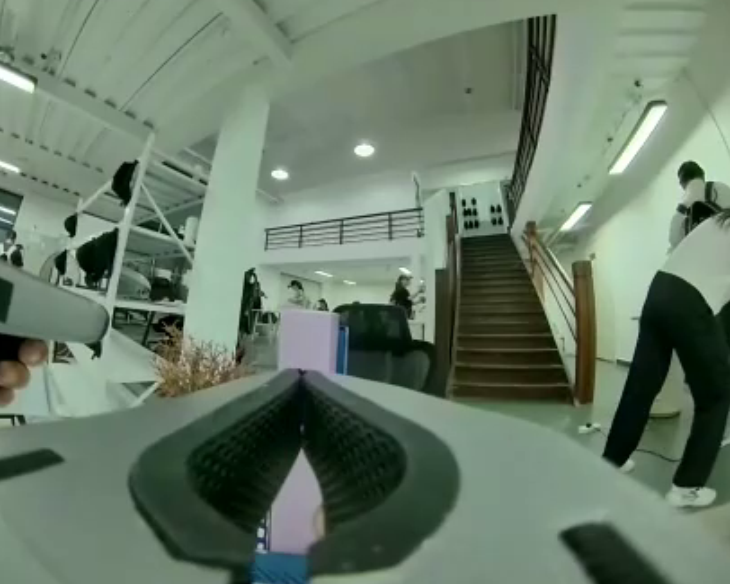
Input: Let me know the depth of the point at (x=123, y=367).
Output: I'd estimate 1.23 meters.
Input: For this image, determine the depth of the point at (x=225, y=344).
Output: Somewhere near 1.44 meters.
Input: Depth reading at the point at (x=488, y=56)?
Output: It's about 4.08 meters away.
Input: What depth would a depth sensor at the camera report for the point at (x=464, y=42)?
Output: The point at (x=464, y=42) sits about 3.77 meters away.
Input: Roughly how far is the point at (x=464, y=42) from the point at (x=225, y=344) in the actual scene?
Output: It's about 6.06 meters.
Input: Range to the point at (x=151, y=17)?
Output: That's 0.85 meters.
Input: Order the point at (x=405, y=164) and the point at (x=549, y=266) by distance to the camera: which is closest?
Output: Should be the point at (x=549, y=266).
Input: how far away is the point at (x=123, y=367) from the point at (x=151, y=17)
Output: It comes to 2.35 meters.
